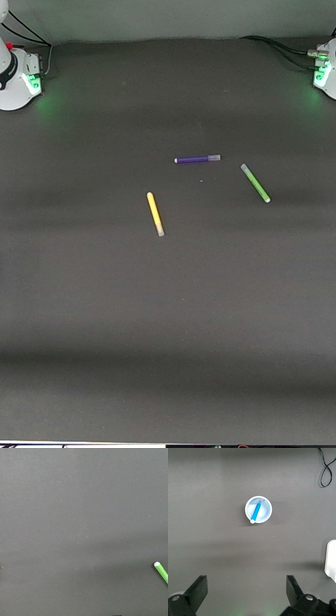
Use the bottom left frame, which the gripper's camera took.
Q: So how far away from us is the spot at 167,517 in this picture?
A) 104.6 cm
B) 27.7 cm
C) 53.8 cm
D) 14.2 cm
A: C
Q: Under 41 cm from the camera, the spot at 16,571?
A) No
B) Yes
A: A
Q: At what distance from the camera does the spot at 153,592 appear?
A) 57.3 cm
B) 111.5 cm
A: A
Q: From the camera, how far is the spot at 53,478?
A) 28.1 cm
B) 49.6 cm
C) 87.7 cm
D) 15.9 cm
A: B
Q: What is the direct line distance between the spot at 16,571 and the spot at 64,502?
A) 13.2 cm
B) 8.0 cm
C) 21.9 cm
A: C
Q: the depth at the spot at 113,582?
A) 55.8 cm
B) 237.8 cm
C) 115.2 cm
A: A
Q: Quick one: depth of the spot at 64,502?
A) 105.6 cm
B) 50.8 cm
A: B
